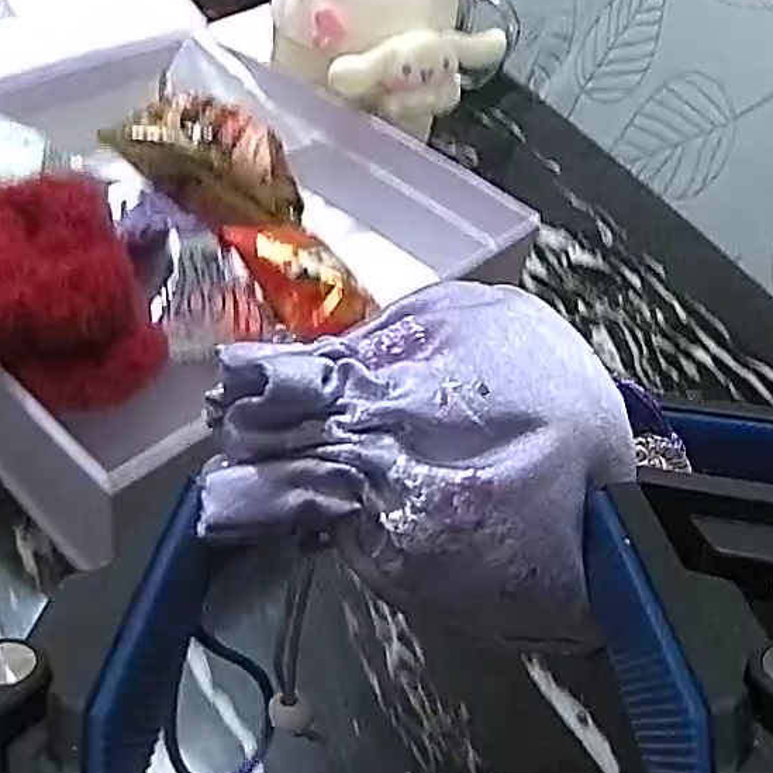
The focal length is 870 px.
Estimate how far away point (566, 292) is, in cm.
42.5
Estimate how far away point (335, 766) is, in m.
0.217
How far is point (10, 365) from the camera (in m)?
0.232
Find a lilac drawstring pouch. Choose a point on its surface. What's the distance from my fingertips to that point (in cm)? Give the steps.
Where the fingertips would meet: at (387, 497), depth ≈ 13.1 cm
Lilac drawstring pouch: at (444, 440), depth ≈ 11.1 cm
Forward = object depth - fingertip depth = 11.1 - 13.1 = -2.0 cm
Right of the fingertips ≈ 0.7 cm
Down from the fingertips ≈ -1.3 cm
Total distance = √(forward² + right² + down²) = √((-2.0)² + 0.7² + (-1.3)²) = 2.5 cm
